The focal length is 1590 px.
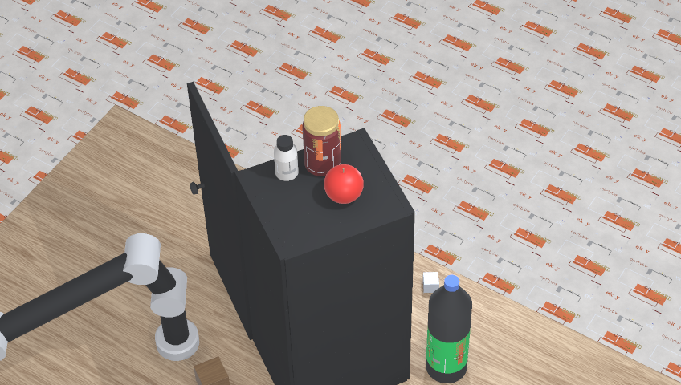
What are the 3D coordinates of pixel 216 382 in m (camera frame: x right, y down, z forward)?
(-0.258, 0.395, 3.303)

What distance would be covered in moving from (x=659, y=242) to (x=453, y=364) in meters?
1.528

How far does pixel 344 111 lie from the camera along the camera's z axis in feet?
16.352

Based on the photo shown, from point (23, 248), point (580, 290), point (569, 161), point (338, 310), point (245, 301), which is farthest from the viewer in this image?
point (569, 161)

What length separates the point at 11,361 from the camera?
3410 millimetres

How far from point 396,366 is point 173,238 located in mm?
638

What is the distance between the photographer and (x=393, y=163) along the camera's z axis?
4.849 meters

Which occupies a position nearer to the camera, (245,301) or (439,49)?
(245,301)

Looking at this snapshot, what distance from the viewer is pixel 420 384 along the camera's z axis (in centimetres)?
335.5

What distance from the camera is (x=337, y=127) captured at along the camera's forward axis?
9.498 ft

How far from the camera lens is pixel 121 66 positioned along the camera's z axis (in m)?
5.122

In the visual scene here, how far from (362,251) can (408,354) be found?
0.430 meters

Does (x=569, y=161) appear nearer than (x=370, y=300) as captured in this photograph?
No

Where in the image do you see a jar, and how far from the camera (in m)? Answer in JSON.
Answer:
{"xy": [321, 139], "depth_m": 2.887}

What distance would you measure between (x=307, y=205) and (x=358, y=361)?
0.440 meters

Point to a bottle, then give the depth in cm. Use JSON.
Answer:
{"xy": [448, 331], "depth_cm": 320.3}

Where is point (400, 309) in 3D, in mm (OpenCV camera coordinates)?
(118, 231, 3140)

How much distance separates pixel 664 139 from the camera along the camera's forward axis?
4.889 m

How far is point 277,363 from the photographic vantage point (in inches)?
127.65
